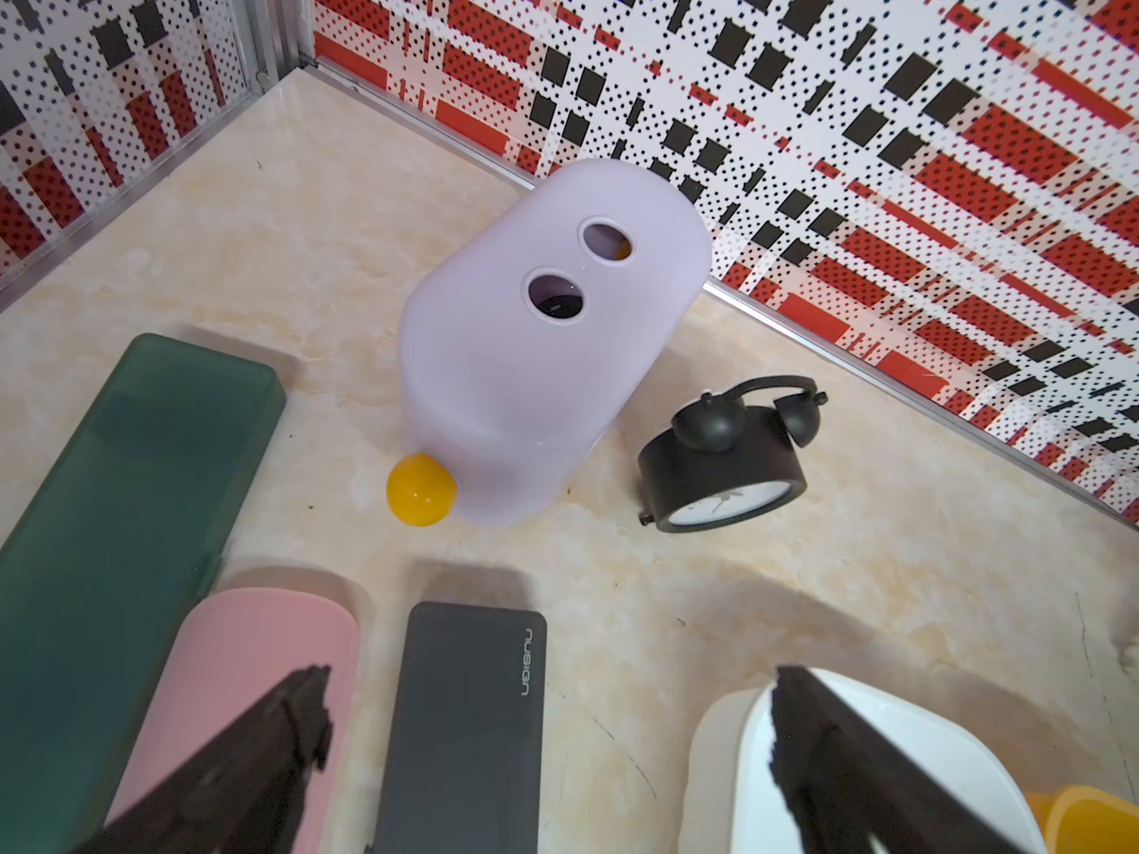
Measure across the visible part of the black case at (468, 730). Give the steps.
Actual size ≈ 6.7 cm
Edge pixels: (391, 727), (541, 734)
Size in pixels = √((541 − 391)² + (734 − 727)²) = 150 px
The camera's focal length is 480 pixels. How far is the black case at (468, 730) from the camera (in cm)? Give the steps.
Distance from the camera = focal length × actual size / size in pixels = 480 × 6.7 / 150 = 21.4 cm
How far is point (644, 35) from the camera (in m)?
0.337
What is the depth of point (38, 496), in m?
0.204
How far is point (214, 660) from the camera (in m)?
0.211
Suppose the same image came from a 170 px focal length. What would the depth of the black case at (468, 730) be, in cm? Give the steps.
Distance from the camera = focal length × actual size / size in pixels = 170 × 6.7 / 150 = 7.6 cm
